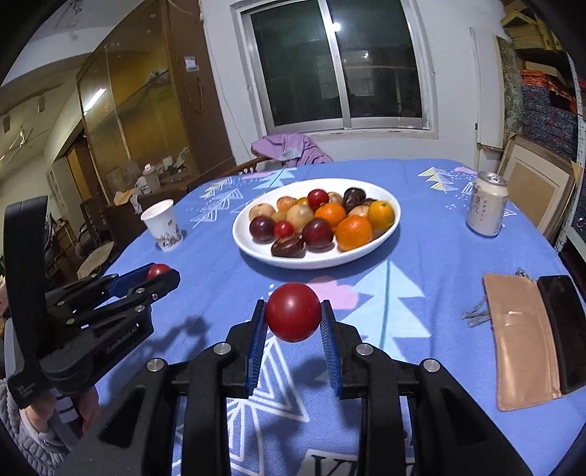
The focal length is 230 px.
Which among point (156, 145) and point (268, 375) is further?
point (156, 145)

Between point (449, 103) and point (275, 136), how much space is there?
3.551 feet

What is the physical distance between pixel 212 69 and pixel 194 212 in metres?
1.28

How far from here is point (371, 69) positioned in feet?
3.31

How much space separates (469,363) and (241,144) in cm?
161.2

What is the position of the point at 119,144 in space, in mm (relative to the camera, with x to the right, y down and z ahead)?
(-1375, -830, 1229)

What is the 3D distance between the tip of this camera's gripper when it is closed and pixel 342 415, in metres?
0.10

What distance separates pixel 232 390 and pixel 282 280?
8.38 inches

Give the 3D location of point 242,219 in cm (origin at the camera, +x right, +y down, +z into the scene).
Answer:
(-8.5, -5.0, 36.4)

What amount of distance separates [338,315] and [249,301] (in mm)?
105

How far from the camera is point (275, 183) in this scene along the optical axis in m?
0.56

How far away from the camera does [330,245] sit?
29.9 cm

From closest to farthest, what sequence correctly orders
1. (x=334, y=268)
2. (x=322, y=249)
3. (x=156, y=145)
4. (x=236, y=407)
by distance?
(x=236, y=407), (x=334, y=268), (x=322, y=249), (x=156, y=145)

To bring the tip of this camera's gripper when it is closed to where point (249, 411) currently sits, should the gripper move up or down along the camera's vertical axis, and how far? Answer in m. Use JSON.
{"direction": "down", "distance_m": 0.098}

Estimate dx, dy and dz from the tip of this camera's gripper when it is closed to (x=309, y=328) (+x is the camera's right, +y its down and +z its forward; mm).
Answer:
(6, 3, -21)

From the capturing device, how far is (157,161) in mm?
1401

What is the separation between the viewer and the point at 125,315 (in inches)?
4.11

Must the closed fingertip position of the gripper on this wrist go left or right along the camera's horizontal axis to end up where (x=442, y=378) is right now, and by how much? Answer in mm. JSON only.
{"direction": "right", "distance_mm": 48}

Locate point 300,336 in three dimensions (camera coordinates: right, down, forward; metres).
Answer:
(0.003, 0.044, 0.109)

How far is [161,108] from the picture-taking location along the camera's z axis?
1.02m

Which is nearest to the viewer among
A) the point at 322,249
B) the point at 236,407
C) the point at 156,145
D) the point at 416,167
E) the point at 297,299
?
the point at 297,299

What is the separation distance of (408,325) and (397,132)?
1333 mm

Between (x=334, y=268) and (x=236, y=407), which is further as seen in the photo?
(x=334, y=268)

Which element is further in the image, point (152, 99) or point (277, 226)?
point (152, 99)

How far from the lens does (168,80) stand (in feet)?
2.80

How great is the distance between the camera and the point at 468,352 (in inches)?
5.68

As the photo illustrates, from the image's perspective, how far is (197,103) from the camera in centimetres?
102.8
